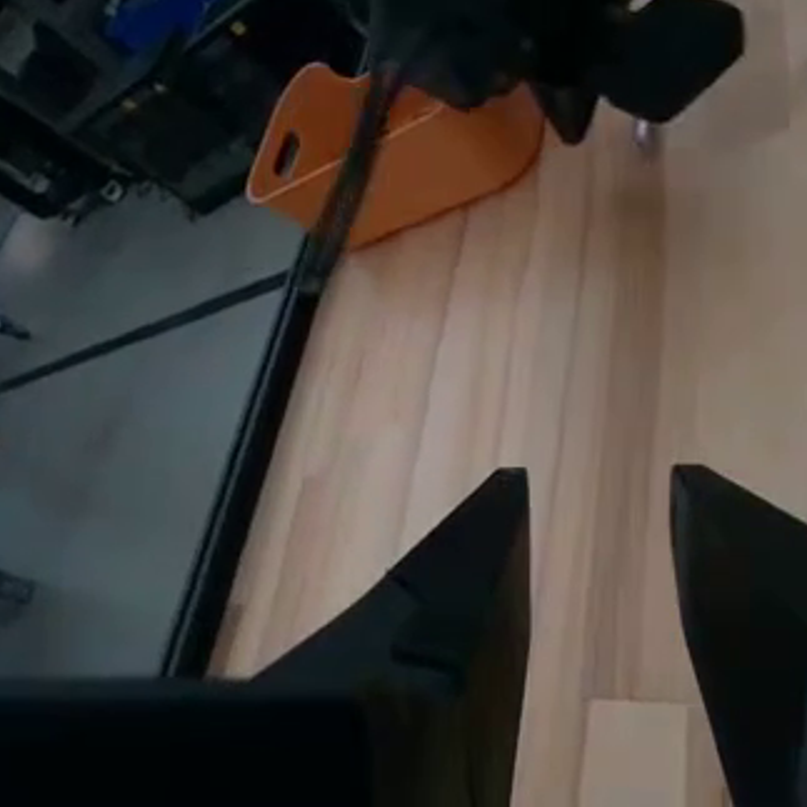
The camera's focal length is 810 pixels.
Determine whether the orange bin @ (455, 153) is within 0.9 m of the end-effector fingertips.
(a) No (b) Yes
b

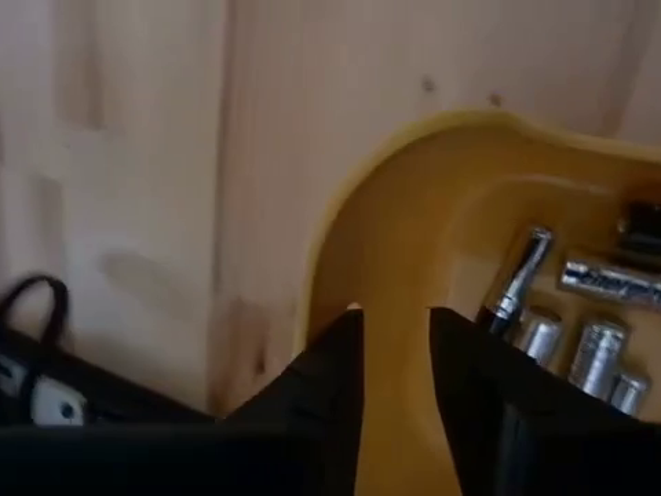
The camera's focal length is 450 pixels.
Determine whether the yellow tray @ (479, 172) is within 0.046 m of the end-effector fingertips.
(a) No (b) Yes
a

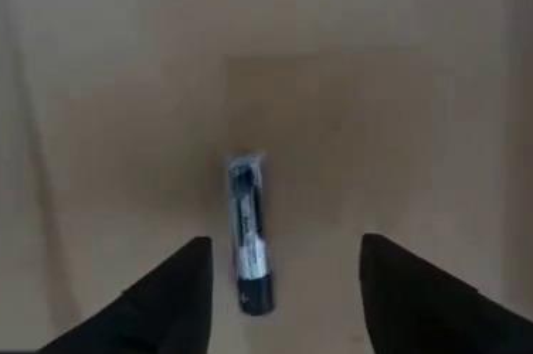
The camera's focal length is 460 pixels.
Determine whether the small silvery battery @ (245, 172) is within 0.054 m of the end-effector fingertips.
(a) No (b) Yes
b

